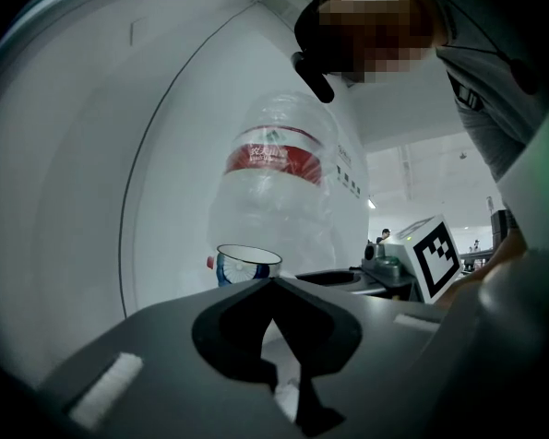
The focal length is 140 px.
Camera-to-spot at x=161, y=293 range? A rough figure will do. roughly 26 centimeters
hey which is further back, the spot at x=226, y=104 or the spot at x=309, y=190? the spot at x=226, y=104
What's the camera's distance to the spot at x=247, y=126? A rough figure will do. roughly 27 centimeters
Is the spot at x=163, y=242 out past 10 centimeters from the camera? yes
